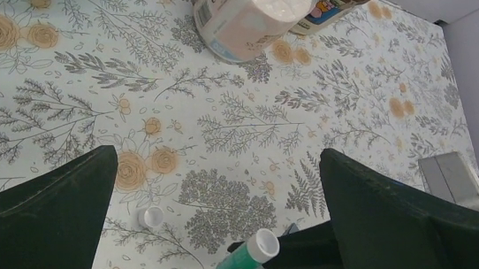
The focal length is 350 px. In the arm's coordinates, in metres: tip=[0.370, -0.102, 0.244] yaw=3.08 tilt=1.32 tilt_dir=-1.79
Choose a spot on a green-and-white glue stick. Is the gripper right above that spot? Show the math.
Green-and-white glue stick: at (261, 247)
Where the gripper would land: (97, 209)
Gap right in the picture ~ 0.079 m
Gap up in the picture ~ -0.033 m
Picture right, in the arm's axes = (cos(yaw), sin(yaw)) = (cos(3.08), sin(3.08)) = (-0.998, 0.062)
Picture up, in the arm's axes = (-sin(yaw), cos(yaw)) = (-0.062, -0.998)
Move = gap right * picture right + gap up * picture up = 0.079 * (-0.998, 0.062) + (-0.033) * (-0.062, -0.998) = (-0.077, 0.038) m
Target = tip + move = (0.370, -0.102) + (-0.077, 0.038) = (0.293, -0.064) m
Distance to move = sqrt((-0.077)**2 + 0.038**2) = 0.086 m
Lined up (within 0.02 m)? 0.086 >= 0.02, so no
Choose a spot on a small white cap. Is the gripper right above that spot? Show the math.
Small white cap: at (151, 218)
Where the gripper would land: (97, 209)
Gap right in the picture ~ 0.050 m
Gap up in the picture ~ -0.005 m
Picture right, in the arm's axes = (cos(yaw), sin(yaw)) = (cos(3.08), sin(3.08)) = (-0.998, 0.062)
Picture up, in the arm's axes = (-sin(yaw), cos(yaw)) = (-0.062, -0.998)
Move = gap right * picture right + gap up * picture up = 0.050 * (-0.998, 0.062) + (-0.005) * (-0.062, -0.998) = (-0.050, 0.008) m
Target = tip + move = (0.370, -0.102) + (-0.050, 0.008) = (0.320, -0.094) m
Distance to move = sqrt((-0.050)**2 + 0.008**2) = 0.051 m
Lined up (within 0.02 m)? 0.051 >= 0.02, so no
